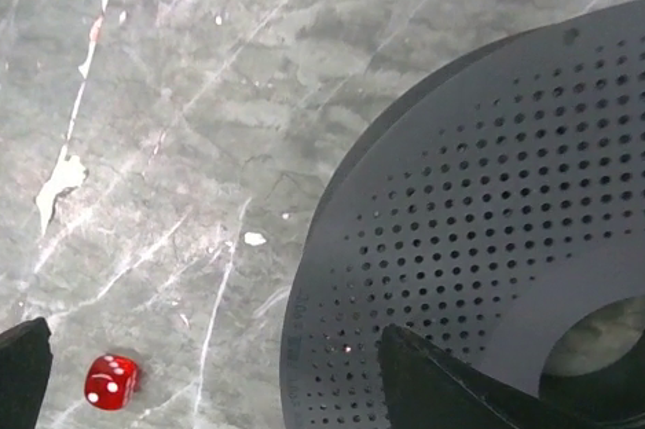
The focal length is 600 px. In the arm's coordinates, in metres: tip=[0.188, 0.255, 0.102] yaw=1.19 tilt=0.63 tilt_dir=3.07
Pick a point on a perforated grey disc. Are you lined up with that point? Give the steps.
Perforated grey disc: pixel (582, 180)
Going straight down, the gripper lands at: (272, 246)
Gap right in the picture: about 0.089 m
Gap up in the picture: about 0.037 m
Picture right, in the arm's axes = (cos(yaw), sin(yaw)) = (cos(1.19), sin(1.19)) = (0.372, 0.928)
Picture up, in the arm's axes = (-sin(yaw), cos(yaw)) = (-0.928, 0.372)
Move = gap right * picture right + gap up * picture up = 0.089 * (0.372, 0.928) + 0.037 * (-0.928, 0.372) = (-0.001, 0.096) m
Target = tip + move = (0.188, 0.255) + (-0.001, 0.096) = (0.187, 0.351) m
Distance to move = sqrt((-0.001)^2 + 0.096^2) = 0.096 m
Lined up (within 0.02 m)? 0.096 >= 0.02, so no
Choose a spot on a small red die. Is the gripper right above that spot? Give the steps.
Small red die: pixel (113, 376)
Going straight down, the gripper lands at: (272, 246)
Gap right in the picture: about -0.063 m
Gap up in the picture: about -0.055 m
Picture right, in the arm's axes = (cos(yaw), sin(yaw)) = (cos(1.19), sin(1.19)) = (0.372, 0.928)
Picture up, in the arm's axes = (-sin(yaw), cos(yaw)) = (-0.928, 0.372)
Move = gap right * picture right + gap up * picture up = -0.063 * (0.372, 0.928) + (-0.055) * (-0.928, 0.372) = (0.028, -0.079) m
Target = tip + move = (0.188, 0.255) + (0.028, -0.079) = (0.216, 0.176) m
Distance to move = sqrt(0.028^2 + (-0.079)^2) = 0.084 m
Lined up (within 0.02 m)? 0.084 >= 0.02, so no
